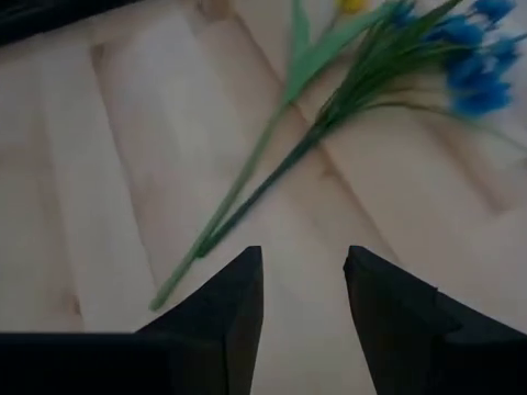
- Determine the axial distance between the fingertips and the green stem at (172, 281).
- Roughly 0.088 m.
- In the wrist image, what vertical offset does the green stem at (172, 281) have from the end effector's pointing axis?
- Shift 0.066 m down to line up.
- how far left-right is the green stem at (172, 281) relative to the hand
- 0.072 m to the left, roughly.
